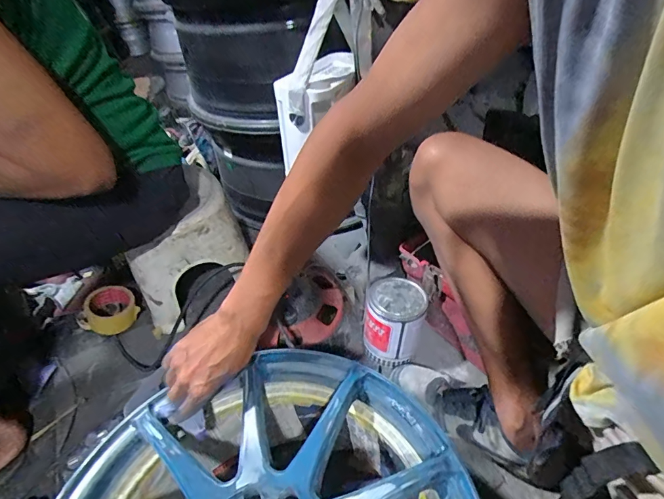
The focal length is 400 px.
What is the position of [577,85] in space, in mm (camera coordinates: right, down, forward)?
(138, -92, 226)

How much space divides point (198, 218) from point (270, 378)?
0.351 m

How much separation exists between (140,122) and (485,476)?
73.5 cm

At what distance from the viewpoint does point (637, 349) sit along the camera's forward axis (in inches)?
8.97

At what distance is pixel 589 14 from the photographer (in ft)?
0.663

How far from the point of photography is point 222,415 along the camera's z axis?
0.539 meters

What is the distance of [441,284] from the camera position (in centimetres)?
70.1

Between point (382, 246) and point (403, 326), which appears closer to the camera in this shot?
point (403, 326)

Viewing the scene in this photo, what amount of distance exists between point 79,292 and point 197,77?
0.542 metres

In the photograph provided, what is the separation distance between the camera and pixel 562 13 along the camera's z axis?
21.1cm

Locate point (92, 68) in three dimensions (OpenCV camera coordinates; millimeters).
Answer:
(-313, -237, 527)

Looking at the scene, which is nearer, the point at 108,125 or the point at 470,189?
the point at 470,189

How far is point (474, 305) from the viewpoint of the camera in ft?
1.790

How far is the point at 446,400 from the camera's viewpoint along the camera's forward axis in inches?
23.98

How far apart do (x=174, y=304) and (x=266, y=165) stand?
15.00 inches

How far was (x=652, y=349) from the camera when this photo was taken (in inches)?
8.53

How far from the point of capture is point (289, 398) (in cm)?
54.6

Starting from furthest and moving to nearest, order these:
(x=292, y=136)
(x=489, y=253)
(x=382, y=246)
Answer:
(x=382, y=246) → (x=292, y=136) → (x=489, y=253)

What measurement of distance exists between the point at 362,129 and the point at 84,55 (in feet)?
1.373

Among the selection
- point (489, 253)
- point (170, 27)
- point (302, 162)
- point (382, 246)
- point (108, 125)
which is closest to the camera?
point (302, 162)

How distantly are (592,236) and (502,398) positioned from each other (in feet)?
1.124

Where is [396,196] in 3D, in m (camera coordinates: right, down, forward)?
(0.119, -0.098, 0.744)
